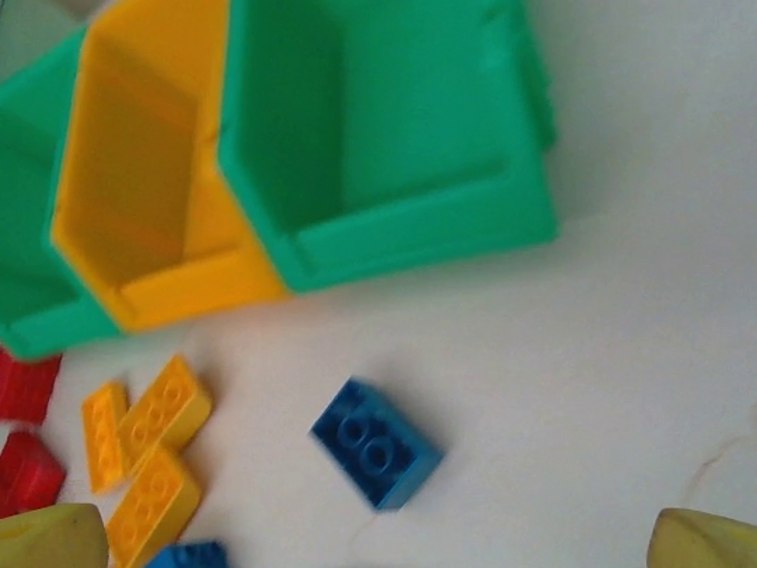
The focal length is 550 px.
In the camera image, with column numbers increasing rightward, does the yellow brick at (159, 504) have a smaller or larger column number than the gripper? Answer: smaller
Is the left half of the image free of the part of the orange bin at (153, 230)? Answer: no
